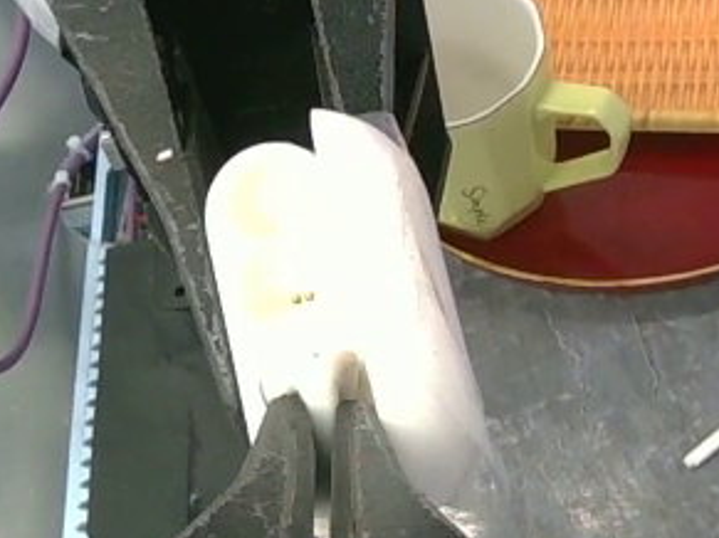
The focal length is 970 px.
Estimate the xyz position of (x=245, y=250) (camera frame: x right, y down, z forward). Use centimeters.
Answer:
(-1.9, -0.3, 16.2)

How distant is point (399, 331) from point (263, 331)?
27 millimetres

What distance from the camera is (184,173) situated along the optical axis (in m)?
0.17

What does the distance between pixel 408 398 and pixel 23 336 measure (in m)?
0.41

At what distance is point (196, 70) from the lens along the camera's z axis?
0.20 metres

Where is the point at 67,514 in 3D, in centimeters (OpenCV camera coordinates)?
(-14.5, 12.2, 47.4)

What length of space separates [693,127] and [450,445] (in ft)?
1.20

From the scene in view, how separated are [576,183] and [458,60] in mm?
81

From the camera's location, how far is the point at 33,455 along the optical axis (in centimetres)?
49.7

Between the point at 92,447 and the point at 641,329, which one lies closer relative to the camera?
the point at 641,329

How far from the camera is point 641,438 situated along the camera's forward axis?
1.392 ft

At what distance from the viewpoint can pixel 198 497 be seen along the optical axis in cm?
46.0

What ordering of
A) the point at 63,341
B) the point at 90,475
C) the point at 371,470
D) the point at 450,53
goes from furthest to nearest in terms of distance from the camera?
the point at 63,341 → the point at 90,475 → the point at 450,53 → the point at 371,470

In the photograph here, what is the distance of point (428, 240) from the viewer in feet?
0.50

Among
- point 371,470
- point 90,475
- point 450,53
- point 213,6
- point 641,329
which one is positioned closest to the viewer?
point 371,470

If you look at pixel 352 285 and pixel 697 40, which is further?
pixel 697 40

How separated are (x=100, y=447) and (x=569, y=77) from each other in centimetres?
30.7

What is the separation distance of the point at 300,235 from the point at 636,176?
0.36 metres

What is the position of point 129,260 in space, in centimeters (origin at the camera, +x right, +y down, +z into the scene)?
(-12.8, -0.5, 53.8)

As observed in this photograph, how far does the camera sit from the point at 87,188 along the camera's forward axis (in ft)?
1.90

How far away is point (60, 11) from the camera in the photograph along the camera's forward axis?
0.566ft

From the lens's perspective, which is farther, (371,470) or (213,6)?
(213,6)

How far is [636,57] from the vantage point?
501 mm
